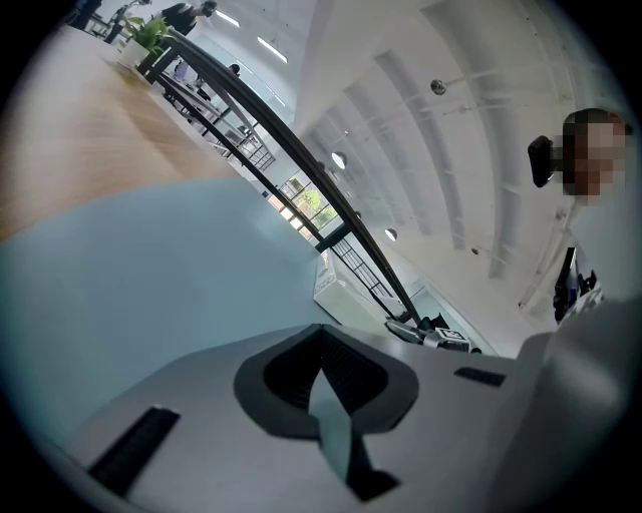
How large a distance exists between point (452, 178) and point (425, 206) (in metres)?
1.30

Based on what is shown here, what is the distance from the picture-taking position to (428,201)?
3.40m

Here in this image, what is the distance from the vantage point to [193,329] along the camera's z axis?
0.262 feet

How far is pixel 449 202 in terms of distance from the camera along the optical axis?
9.282 ft

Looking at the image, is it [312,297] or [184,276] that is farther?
[312,297]

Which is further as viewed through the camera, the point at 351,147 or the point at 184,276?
the point at 351,147

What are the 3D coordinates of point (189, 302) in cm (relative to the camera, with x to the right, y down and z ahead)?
(-9.9, 3.6, 9.0)

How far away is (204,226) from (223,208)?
84 millimetres

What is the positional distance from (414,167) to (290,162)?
14.161 feet

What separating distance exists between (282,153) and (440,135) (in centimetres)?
507.2

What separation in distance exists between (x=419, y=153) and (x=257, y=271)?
3936mm

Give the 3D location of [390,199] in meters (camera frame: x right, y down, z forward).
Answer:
(2.351, -1.830, 4.673)

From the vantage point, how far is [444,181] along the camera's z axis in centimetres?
256.8

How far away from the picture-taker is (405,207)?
4.34 meters

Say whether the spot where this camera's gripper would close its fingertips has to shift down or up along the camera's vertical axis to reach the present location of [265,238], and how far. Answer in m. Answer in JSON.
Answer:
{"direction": "up", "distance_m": 0.084}

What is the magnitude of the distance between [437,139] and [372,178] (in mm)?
2631

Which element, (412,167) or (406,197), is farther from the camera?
(406,197)

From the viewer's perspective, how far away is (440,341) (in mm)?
226

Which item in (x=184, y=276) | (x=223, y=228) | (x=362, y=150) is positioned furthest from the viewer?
(x=362, y=150)

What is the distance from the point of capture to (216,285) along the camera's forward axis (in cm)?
12.4

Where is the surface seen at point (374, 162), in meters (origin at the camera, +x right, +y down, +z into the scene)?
(1.584, -2.693, 3.926)

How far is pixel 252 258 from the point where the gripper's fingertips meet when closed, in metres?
0.15

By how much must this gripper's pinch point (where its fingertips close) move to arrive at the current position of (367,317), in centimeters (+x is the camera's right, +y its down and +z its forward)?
(8.6, 7.3, 17.3)

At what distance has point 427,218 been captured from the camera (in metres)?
3.85

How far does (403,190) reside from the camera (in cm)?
387.0

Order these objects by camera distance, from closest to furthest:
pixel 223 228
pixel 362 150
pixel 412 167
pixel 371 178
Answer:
1. pixel 223 228
2. pixel 412 167
3. pixel 362 150
4. pixel 371 178

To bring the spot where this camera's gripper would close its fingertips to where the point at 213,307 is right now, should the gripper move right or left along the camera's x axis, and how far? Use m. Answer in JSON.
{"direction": "left", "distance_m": 0.097}
